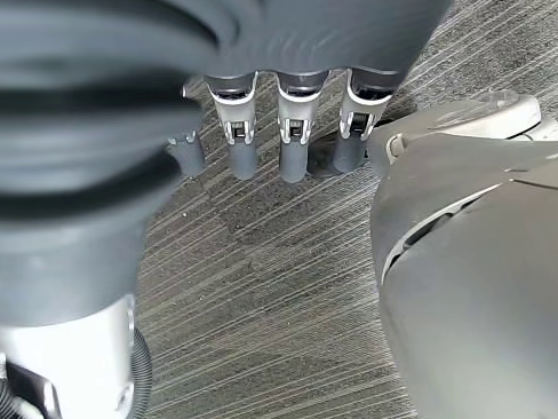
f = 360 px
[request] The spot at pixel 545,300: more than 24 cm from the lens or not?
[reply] No
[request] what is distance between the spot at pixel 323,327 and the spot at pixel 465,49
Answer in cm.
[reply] 48.4 cm
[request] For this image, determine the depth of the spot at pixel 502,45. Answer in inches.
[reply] 19.3 in
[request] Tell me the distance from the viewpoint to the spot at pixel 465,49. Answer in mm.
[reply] 499 mm
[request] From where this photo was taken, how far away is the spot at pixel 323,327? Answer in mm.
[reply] 653 mm
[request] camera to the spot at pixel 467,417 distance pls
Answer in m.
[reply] 0.115 m
